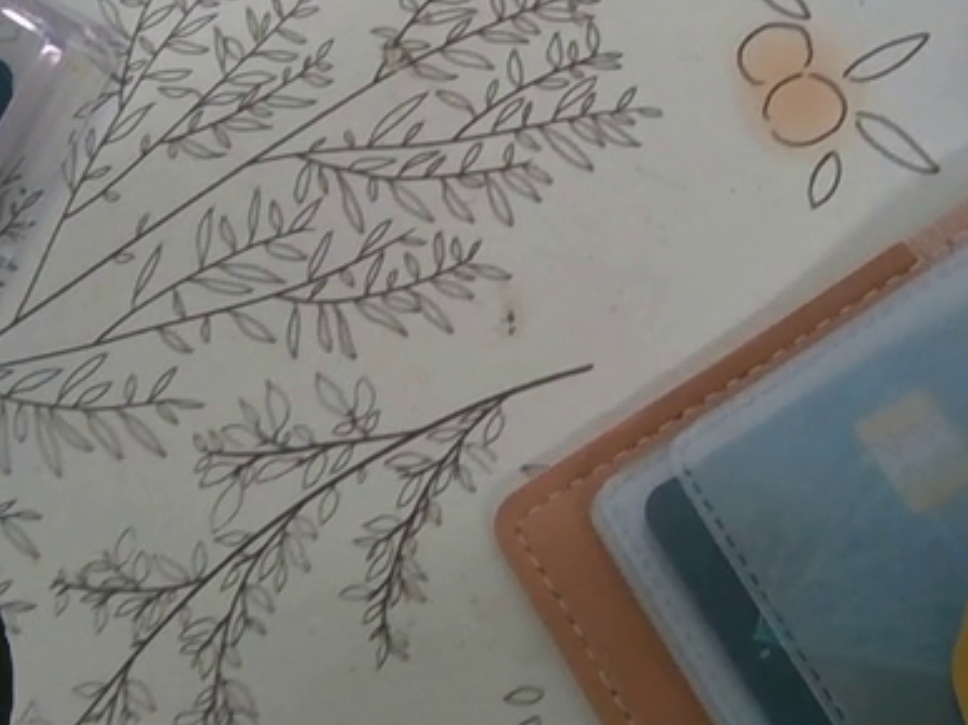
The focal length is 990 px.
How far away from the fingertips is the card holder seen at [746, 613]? 1.2 in.
